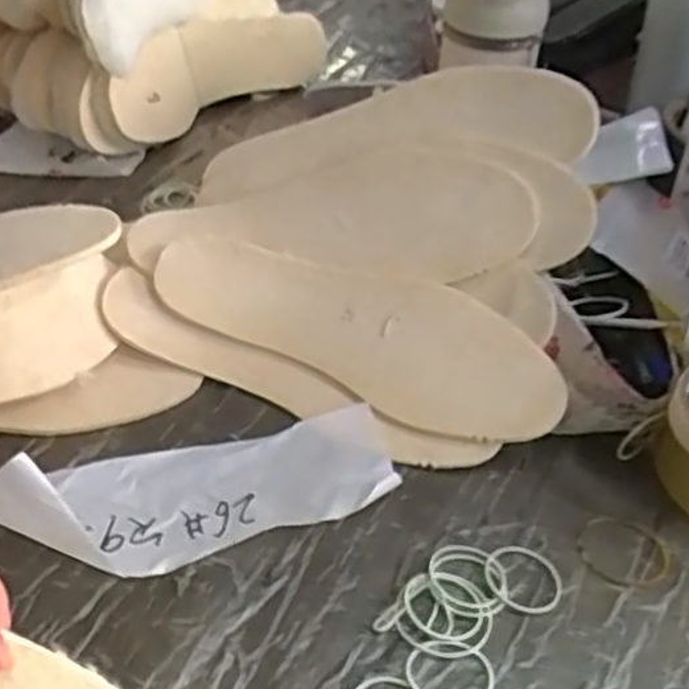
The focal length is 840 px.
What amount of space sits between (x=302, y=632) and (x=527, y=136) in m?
0.341

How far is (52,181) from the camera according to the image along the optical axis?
74.2cm

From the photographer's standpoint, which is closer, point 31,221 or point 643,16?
point 31,221

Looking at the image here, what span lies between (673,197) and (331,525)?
36.0 centimetres

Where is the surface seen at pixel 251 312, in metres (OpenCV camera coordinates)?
(-0.062, -0.021, 0.562)

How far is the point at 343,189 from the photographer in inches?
23.89

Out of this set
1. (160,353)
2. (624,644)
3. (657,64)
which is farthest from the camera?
(657,64)

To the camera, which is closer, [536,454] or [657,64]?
[536,454]

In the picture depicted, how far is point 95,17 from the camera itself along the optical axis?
638mm

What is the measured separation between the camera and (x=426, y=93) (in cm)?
60.1

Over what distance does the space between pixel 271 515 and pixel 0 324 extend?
0.656ft

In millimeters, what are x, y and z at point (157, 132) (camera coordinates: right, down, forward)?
(-168, -190, 767)

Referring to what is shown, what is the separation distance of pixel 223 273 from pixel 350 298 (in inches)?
3.47

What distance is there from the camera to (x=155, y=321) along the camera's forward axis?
1.832 feet

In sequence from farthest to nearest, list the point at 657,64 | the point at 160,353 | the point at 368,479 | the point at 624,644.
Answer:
the point at 657,64 > the point at 160,353 > the point at 368,479 > the point at 624,644

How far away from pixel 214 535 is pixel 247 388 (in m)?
0.119

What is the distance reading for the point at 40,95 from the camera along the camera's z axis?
747mm

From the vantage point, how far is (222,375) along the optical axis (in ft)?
1.823

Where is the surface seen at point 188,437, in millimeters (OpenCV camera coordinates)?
(-98, 59, 521)

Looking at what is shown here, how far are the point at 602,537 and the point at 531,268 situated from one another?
0.179 meters

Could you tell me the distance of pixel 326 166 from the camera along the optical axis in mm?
620

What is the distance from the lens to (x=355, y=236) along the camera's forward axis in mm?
579

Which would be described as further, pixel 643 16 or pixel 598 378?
pixel 643 16
